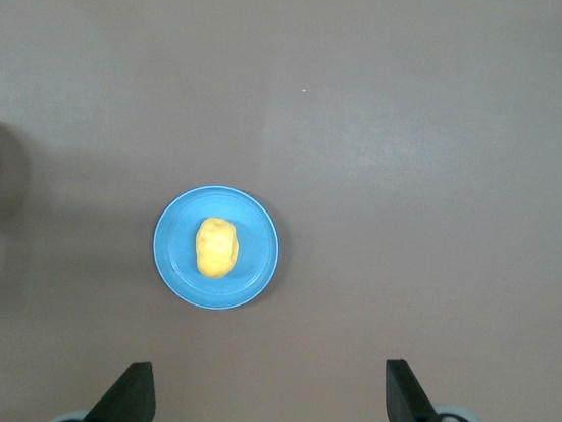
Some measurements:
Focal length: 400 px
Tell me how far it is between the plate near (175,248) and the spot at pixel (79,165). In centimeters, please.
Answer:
20.6 centimeters
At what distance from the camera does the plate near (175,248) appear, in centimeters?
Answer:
64.3 centimeters
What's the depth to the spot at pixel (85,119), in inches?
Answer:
25.2 inches
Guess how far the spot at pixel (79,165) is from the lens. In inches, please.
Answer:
25.5 inches
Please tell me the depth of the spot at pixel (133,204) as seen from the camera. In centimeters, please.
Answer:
64.9 centimeters
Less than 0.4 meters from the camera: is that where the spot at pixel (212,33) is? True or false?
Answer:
False
